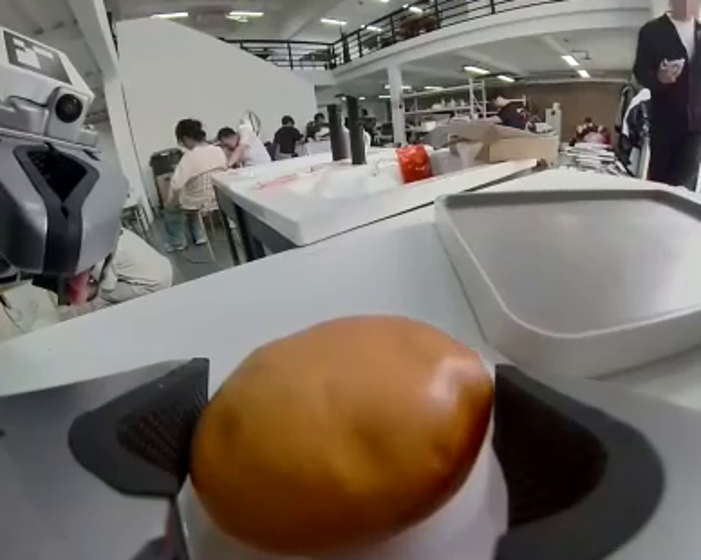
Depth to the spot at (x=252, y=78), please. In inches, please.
159.8 inches
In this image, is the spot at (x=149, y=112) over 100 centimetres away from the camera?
yes
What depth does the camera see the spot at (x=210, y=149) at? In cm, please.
179.0 centimetres
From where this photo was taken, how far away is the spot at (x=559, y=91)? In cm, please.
413.9 centimetres
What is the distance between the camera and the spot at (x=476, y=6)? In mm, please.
3220 millimetres
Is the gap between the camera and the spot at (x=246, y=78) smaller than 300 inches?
yes
